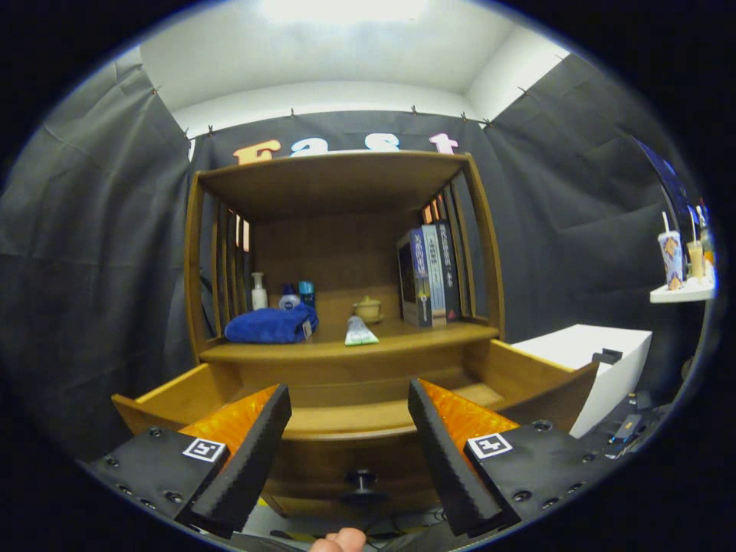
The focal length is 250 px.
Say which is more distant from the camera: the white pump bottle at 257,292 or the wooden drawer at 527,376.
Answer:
white pump bottle
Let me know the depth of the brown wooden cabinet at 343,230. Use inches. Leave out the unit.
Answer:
31.4
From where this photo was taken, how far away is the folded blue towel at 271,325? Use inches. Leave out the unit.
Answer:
19.3
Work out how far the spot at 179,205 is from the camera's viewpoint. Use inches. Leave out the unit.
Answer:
42.3
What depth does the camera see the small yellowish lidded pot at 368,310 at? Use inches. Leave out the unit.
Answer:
26.6
